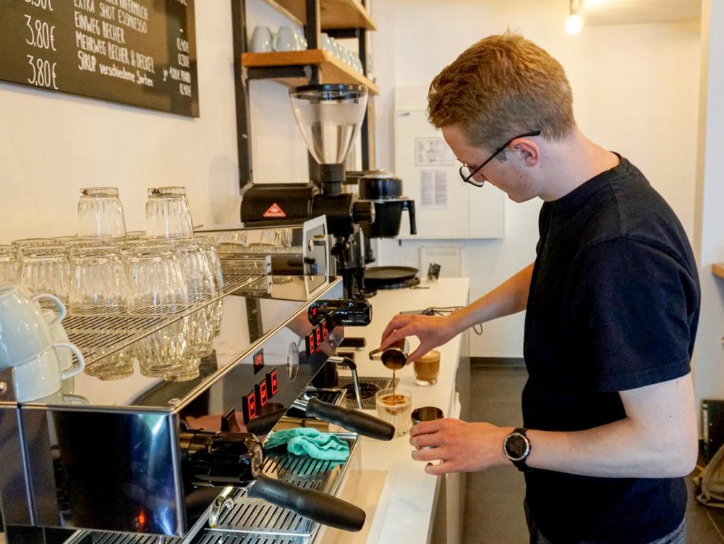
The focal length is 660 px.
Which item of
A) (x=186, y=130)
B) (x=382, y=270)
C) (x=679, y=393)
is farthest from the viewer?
(x=382, y=270)

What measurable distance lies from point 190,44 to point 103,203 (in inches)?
31.9

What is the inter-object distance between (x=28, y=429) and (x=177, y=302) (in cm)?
45

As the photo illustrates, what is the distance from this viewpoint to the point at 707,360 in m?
3.44

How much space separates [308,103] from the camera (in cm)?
225

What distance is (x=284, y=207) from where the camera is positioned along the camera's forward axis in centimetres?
189

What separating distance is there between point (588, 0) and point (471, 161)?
10.9ft

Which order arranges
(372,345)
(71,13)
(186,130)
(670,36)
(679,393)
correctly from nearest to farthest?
1. (679,393)
2. (71,13)
3. (186,130)
4. (372,345)
5. (670,36)

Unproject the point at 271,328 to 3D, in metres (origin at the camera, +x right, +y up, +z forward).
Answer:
(-0.13, -0.08, 0.96)

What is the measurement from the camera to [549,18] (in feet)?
15.5

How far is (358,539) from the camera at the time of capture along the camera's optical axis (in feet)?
3.86

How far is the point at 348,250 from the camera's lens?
217 centimetres

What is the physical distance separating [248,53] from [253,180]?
444 millimetres

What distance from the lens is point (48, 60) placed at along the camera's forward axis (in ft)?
4.09

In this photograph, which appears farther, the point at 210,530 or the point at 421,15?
the point at 421,15

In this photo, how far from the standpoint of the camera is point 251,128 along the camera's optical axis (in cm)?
245

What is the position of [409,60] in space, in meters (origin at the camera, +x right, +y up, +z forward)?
(0.36, 1.58, 4.98)

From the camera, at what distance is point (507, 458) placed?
1117 millimetres

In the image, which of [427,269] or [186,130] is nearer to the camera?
[186,130]

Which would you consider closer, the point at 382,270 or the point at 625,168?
the point at 625,168

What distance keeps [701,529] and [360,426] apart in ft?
7.33

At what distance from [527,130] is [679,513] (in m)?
0.81

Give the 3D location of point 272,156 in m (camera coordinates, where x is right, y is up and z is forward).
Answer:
(-0.37, 0.48, 2.73)
